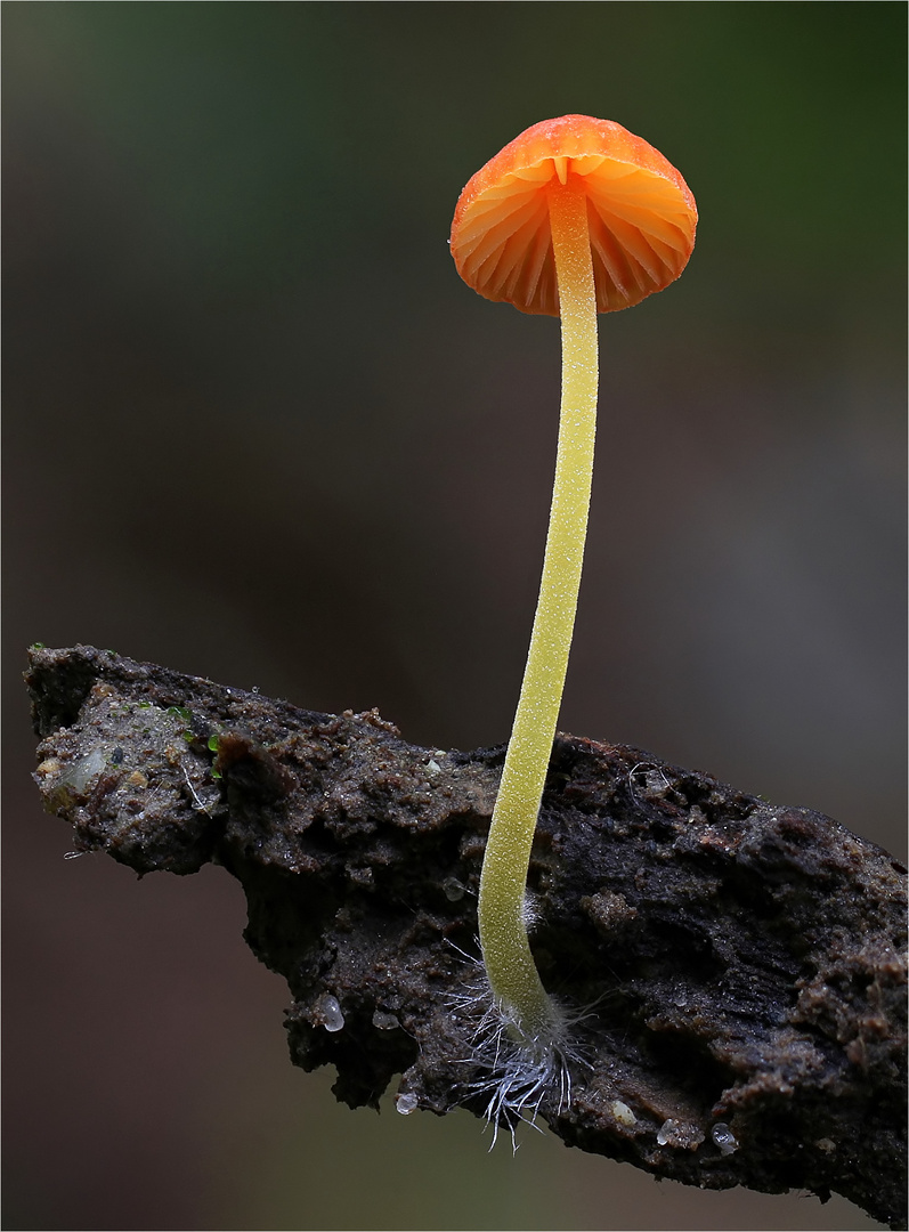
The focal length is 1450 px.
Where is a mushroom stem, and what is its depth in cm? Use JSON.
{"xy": [548, 643], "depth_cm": 5.7}
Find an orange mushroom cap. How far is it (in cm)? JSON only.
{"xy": [616, 217], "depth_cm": 6.1}
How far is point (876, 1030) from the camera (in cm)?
5.2
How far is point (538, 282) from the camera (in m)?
0.065
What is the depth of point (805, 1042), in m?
0.054
